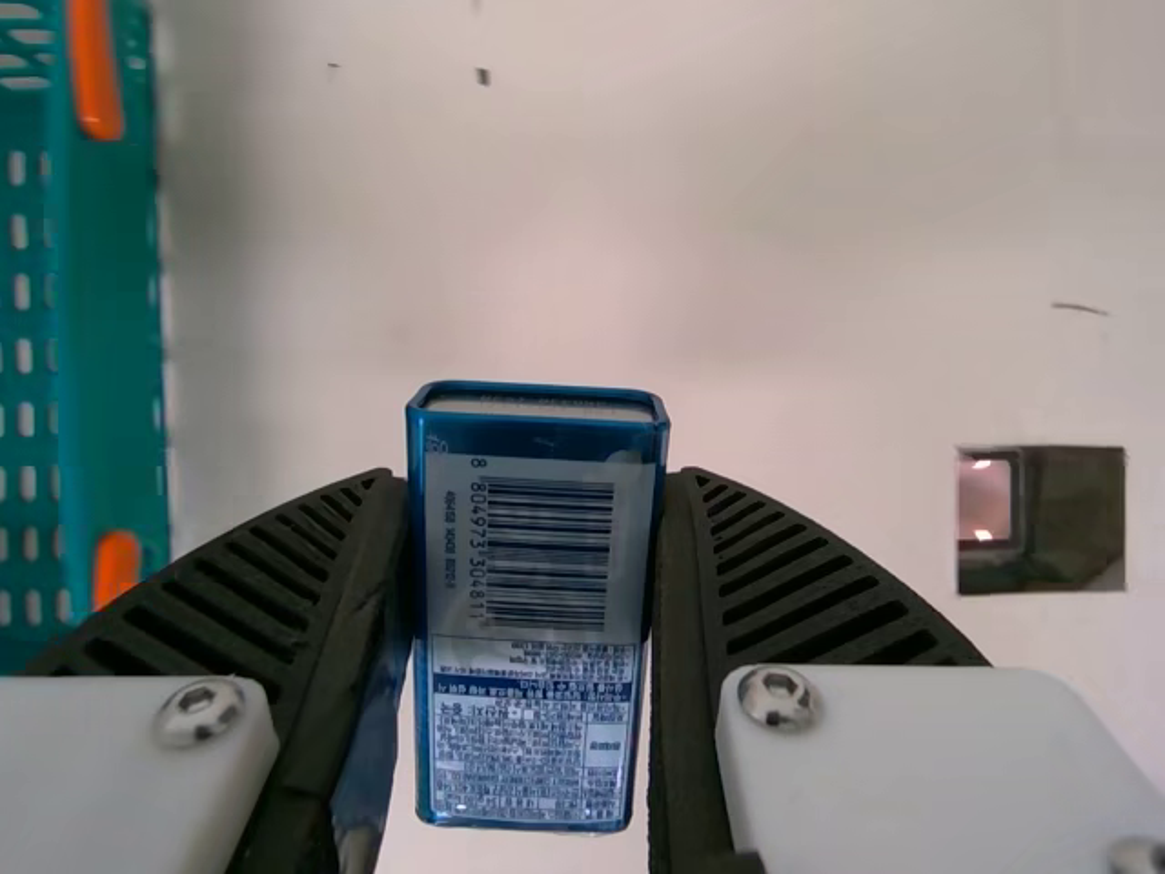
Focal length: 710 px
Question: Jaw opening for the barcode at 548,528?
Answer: 1.9 centimeters

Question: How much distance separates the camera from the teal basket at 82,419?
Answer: 21.3 centimeters

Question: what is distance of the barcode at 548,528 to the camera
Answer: 11.1 centimeters

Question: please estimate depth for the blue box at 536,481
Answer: 11.0 centimeters

